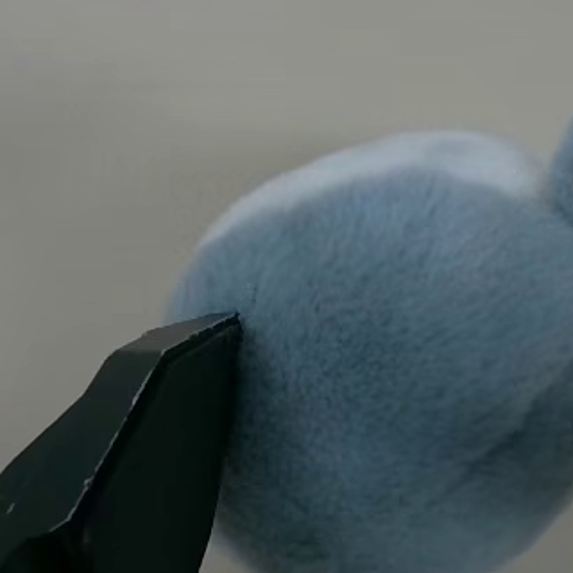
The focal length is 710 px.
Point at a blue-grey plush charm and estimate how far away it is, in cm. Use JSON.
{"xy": [418, 366], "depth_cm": 9.0}
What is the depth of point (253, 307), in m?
0.095
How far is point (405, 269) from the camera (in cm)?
9.1
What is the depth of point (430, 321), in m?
0.090
